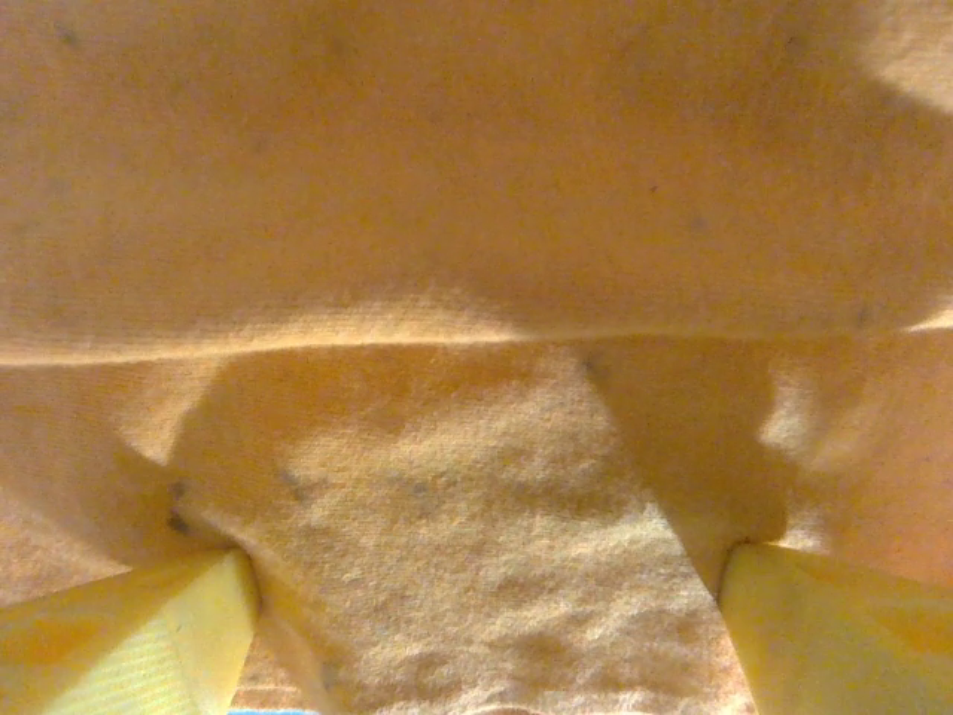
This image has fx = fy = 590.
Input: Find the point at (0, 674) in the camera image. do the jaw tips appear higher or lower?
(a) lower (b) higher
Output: b
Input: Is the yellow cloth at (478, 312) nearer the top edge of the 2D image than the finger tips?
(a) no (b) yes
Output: b
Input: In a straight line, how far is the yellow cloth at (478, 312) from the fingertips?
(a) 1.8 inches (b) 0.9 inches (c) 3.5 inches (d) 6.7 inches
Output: a
